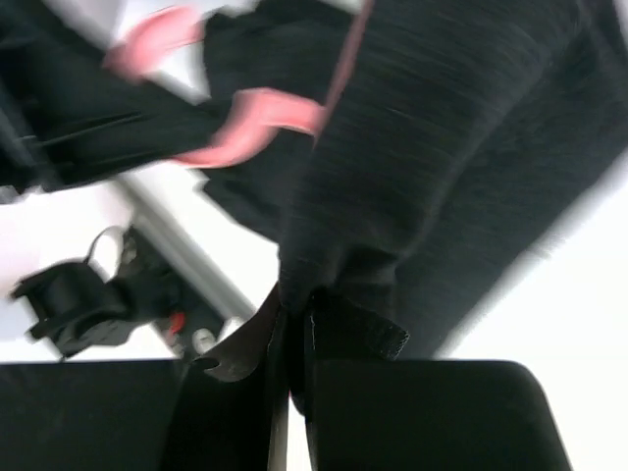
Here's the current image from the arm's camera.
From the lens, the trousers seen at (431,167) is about 5.3 inches away.
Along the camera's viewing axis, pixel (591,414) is 9.3 inches out.
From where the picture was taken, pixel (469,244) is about 9.2 inches away.
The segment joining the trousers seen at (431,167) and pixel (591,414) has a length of 8.3 inches.
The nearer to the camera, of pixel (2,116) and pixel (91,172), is pixel (2,116).
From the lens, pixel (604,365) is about 9.1 inches away.
